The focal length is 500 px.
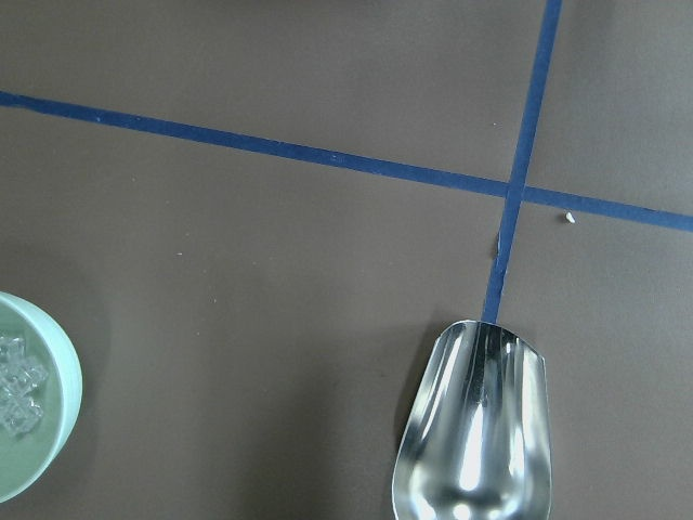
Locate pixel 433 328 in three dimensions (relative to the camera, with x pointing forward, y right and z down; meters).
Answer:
(0.338, 0.058, 0.048)

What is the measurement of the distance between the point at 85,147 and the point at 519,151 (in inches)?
11.61

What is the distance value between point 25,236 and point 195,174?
12.8 cm

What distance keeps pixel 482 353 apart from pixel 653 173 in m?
0.16

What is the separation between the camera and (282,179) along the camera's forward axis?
0.34 meters

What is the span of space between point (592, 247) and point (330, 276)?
0.17 meters

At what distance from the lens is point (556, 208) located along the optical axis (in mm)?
332

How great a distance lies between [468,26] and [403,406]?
0.847 feet

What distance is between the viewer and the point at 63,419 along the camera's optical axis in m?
0.30

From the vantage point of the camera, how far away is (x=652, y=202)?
329 millimetres

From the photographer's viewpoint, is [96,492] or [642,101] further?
[96,492]

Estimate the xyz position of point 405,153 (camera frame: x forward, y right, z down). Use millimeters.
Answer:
(335, 39, -70)

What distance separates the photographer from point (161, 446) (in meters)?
0.35

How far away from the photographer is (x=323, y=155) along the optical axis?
338 mm

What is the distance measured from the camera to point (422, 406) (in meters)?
0.32

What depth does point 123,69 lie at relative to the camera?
1.121 ft

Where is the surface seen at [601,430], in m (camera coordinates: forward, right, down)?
(0.336, 0.170, 0.116)

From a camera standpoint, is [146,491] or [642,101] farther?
[146,491]

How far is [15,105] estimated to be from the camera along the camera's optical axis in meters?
0.34
